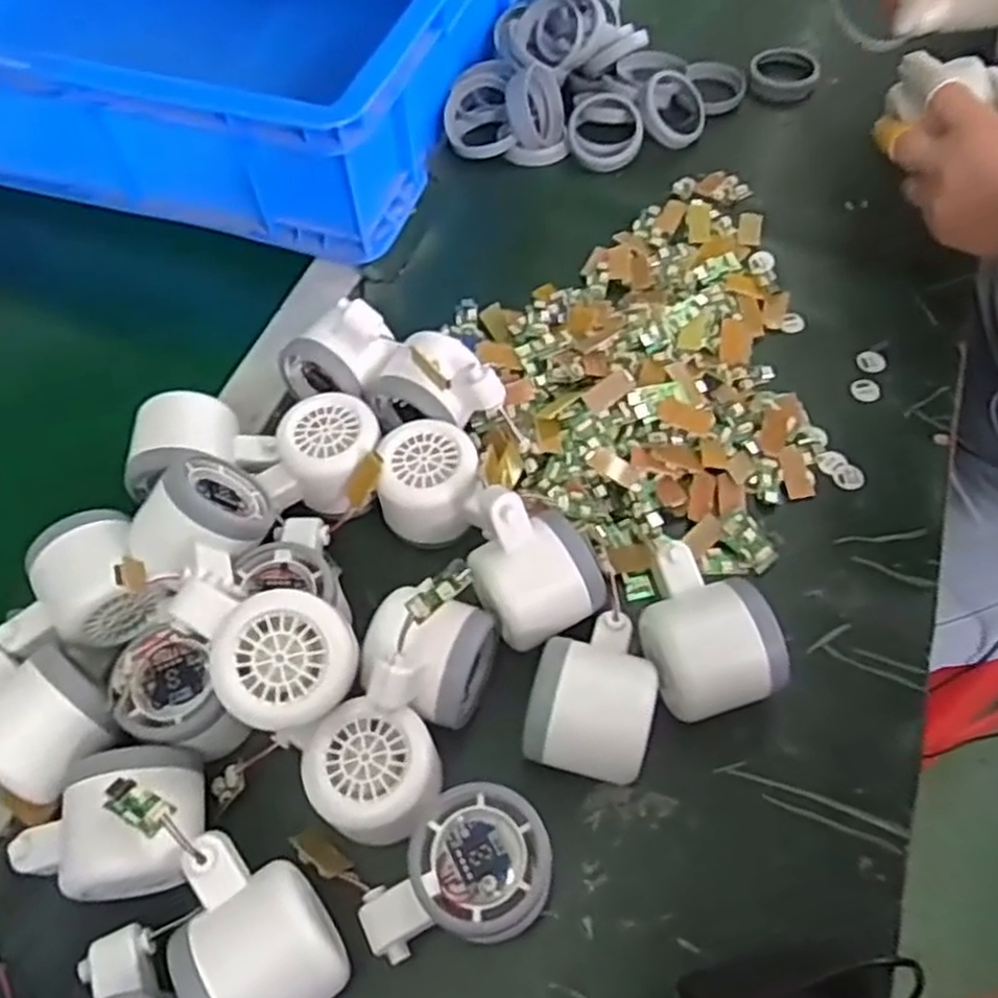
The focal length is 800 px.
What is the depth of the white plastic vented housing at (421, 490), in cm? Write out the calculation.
Edges: (427, 419), (427, 547)
Physical size ≈ 7.3 cm
Size in pixels = 547 − 419 = 128 px
Distance from the camera = focal length × physical size / size in pixels = 800 × 7.3 / 128 = 45.6 cm
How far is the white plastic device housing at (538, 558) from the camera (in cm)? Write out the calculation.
Edges: (485, 488), (566, 630)
Physical size ≈ 8.3 cm
Size in pixels = √((566 − 485)² + (630 − 488)²) = 163 px
Distance from the camera = focal length × physical size / size in pixels = 800 × 8.3 / 163 = 40.7 cm
